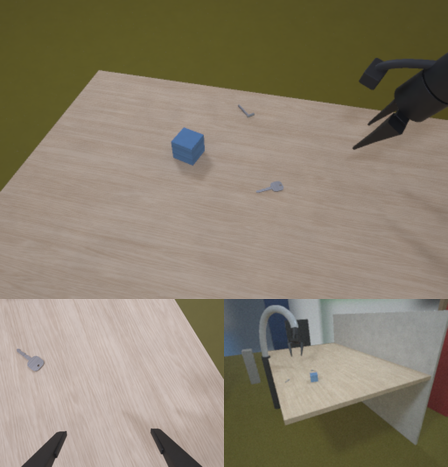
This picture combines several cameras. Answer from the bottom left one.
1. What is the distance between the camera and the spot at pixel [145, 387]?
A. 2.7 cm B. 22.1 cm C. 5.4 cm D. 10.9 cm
B.
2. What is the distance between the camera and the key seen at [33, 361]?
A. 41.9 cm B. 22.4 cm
B.
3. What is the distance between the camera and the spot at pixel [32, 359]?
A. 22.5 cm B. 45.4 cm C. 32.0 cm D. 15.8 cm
A.
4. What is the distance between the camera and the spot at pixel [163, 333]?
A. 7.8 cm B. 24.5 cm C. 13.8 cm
B.
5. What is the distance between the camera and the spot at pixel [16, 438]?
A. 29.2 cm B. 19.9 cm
B.
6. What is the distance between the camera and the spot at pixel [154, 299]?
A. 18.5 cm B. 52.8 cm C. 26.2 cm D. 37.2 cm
C.
